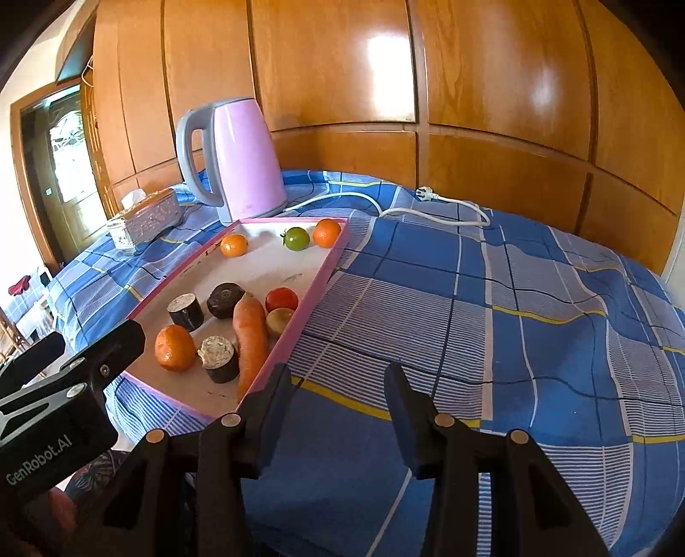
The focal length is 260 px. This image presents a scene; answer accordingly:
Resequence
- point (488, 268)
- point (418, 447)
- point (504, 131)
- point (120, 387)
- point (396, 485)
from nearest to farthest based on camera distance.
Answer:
1. point (418, 447)
2. point (396, 485)
3. point (120, 387)
4. point (488, 268)
5. point (504, 131)

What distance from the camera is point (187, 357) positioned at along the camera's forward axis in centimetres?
18.8

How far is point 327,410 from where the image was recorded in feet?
0.56

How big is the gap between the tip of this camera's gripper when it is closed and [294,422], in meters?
0.07

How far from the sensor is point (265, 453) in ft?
0.22

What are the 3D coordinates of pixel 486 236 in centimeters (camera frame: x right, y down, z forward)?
(23.8, -9.9, 36.4)

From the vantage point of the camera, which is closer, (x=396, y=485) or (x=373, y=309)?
(x=396, y=485)

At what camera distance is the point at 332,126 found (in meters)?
0.49

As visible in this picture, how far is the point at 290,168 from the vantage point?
0.59 metres

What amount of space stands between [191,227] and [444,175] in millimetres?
558

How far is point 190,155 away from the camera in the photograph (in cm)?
32.5

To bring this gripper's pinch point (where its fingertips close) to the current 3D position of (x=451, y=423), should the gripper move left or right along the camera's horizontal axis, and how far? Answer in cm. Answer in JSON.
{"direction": "right", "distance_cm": 3.5}

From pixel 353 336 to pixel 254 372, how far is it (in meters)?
0.09

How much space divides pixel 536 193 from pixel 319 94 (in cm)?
50.7

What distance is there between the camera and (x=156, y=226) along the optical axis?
0.48 meters

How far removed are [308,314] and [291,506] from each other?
0.537 feet

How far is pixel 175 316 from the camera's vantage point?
22.4cm

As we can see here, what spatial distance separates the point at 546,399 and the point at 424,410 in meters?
0.15

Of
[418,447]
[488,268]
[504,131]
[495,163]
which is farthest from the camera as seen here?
[495,163]

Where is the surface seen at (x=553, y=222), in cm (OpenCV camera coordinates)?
(46.9, -16.5, 40.8)

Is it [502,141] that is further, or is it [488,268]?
[502,141]

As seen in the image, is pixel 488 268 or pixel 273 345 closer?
pixel 273 345

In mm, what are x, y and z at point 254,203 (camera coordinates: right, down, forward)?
(-146, -168, 432)

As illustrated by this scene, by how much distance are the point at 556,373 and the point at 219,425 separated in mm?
251

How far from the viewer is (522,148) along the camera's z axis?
1.176 feet

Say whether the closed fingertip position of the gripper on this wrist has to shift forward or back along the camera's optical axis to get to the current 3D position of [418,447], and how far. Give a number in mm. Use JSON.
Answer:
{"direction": "back", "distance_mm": 62}

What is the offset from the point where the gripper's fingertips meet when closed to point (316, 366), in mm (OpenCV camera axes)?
(-17, 17, 72)
